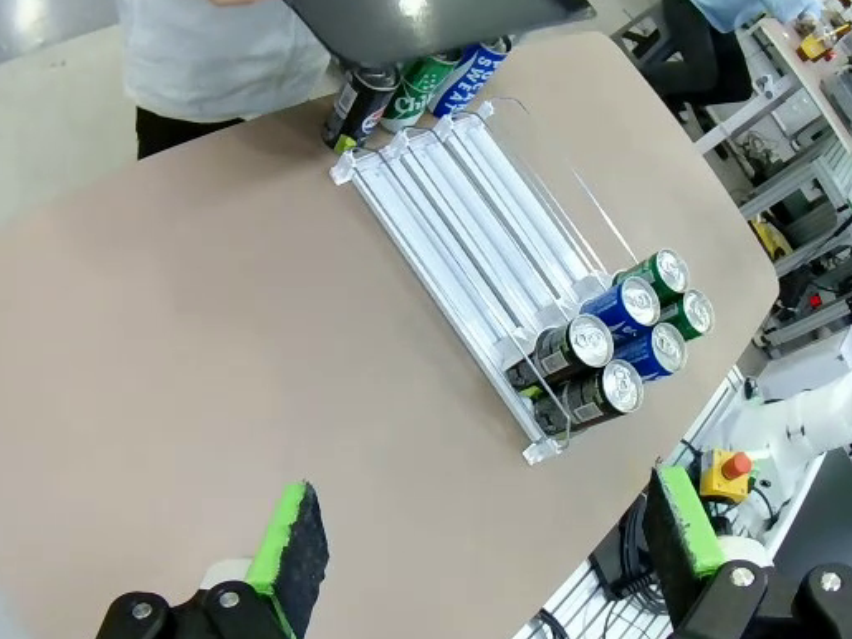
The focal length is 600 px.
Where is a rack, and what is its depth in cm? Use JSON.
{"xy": [460, 197], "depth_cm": 68.8}
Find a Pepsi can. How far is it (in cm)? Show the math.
Pixel: (629, 308)
Endpoints: (610, 289), (639, 337)
Apparent size = √((639 − 610)² + (337 − 289)²) = 56 px
Actual size ≈ 5.6 cm
Distance = focal length × actual size / apparent size = 600 × 5.6 / 56 = 60.0 cm
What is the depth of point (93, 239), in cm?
48.3
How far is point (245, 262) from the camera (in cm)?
54.7
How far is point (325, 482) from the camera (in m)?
0.511
